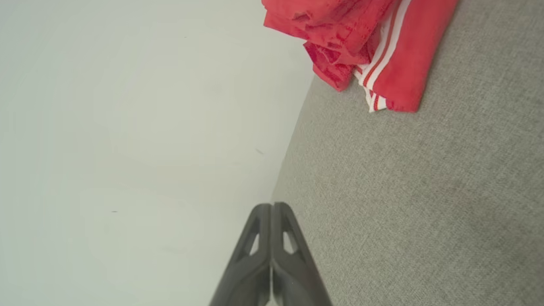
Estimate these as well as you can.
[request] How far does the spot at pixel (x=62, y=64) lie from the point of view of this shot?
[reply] 533mm.
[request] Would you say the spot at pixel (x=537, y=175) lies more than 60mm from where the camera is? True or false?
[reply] True.
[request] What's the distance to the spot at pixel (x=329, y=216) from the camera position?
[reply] 282mm.
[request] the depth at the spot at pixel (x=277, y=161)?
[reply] 638mm.
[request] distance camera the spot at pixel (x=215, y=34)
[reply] 550mm.
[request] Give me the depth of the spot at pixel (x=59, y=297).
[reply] 677mm.
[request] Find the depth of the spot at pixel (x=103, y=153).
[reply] 590mm.
